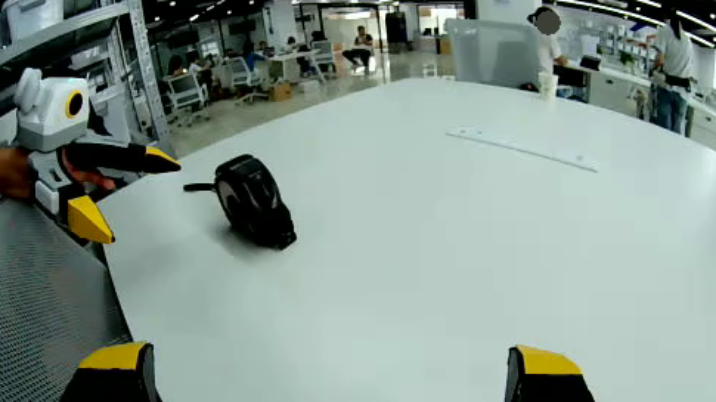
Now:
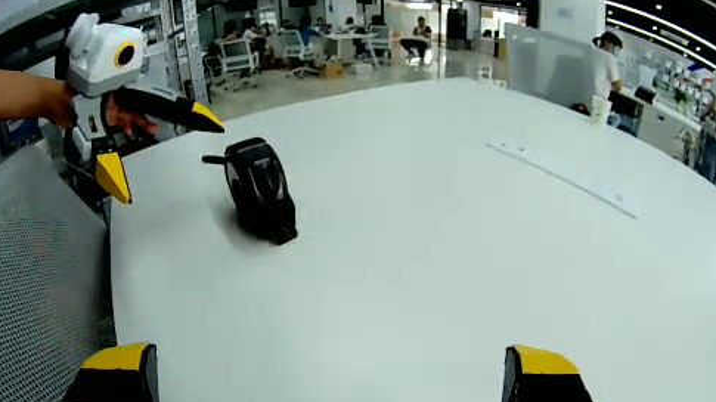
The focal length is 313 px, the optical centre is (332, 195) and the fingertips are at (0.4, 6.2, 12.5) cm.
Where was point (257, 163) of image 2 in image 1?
[251, 176]
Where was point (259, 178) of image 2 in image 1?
[255, 189]
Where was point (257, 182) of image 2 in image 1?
[254, 193]
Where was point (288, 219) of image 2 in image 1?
[286, 224]
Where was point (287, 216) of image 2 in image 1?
[284, 222]
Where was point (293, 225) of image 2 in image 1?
[291, 229]
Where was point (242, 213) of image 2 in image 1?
[240, 226]
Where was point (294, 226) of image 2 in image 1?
[293, 230]
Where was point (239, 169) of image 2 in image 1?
[234, 184]
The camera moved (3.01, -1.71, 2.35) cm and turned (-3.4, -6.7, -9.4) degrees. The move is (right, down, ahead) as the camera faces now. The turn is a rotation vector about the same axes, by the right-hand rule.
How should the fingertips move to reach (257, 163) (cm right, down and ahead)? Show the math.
Same point in image 1: (251, 176)
Lens distortion: small
Without the rotation = (251, 176) rotated by (3.4, 6.7, 9.4) degrees = (294, 148)
Shift in x = 294 − 257 = 37 px
Pixels from centre = 294 − 332 = -38 px
Depth = (focal length × move right − pixels from centre × move ahead) ÷ shift = (313 × 3.01 − (-38) × 2.35) ÷ 37 = (942.13 − (-89.3)) ÷ 37 = 1031.43 ÷ 37 = 27.9 cm
Right of the camera ≈ -6.8 cm
Down from the camera ≈ -2.9 cm
Offset = (right, down, depth) − fingertips = (-6.8, -2.9, 27.9) − (0.4, 6.2, 12.5) = (-7.2, -9.1, 15.4) cm
Would closing now pinch that exact spot? no
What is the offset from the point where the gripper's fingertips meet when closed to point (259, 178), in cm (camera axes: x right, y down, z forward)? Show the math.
Same point in image 1: (255, 189)
Lens distortion: small
Without the rotation = (255, 189) rotated by (3.4, 6.7, 9.4) degrees = (296, 161)
Shift in x = 296 − 259 = 37 px
Pixels from centre = 296 − 332 = -36 px
Depth = (focal length × move right − pixels from centre × move ahead) ÷ shift = (313 × 3.01 − (-36) × 2.35) ÷ 37 = (942.13 − (-84.6)) ÷ 37 = 1026.73 ÷ 37 = 27.7 cm
Right of the camera ≈ -6.7 cm
Down from the camera ≈ -1.6 cm
Offset = (right, down, depth) − fingertips = (-6.7, -1.6, 27.7) − (0.4, 6.2, 12.5) = (-7.1, -7.8, 15.2) cm
Would closing now pinch that exact spot? no
